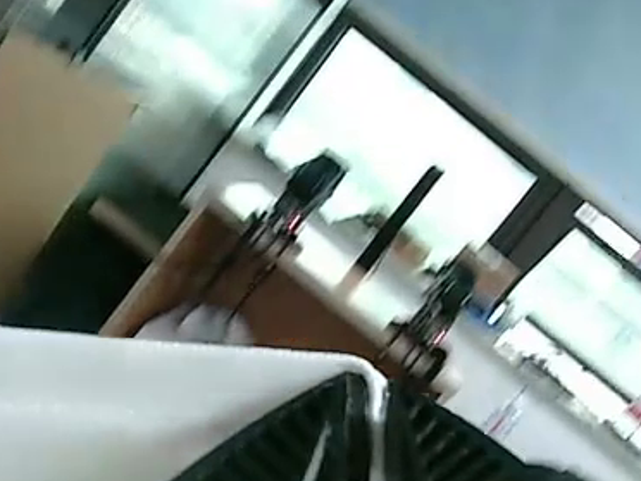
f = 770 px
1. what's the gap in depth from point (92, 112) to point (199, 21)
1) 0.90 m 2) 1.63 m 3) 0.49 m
3
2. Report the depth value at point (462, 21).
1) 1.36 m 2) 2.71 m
2
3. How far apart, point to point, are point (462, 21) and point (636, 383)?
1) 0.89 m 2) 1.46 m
2
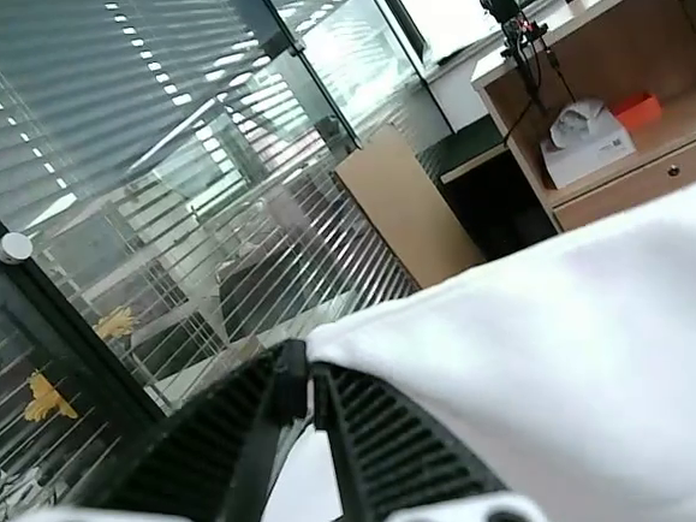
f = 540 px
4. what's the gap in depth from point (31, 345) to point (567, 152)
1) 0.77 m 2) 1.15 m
2
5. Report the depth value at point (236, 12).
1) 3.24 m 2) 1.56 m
2
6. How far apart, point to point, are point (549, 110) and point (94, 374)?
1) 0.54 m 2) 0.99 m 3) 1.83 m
3
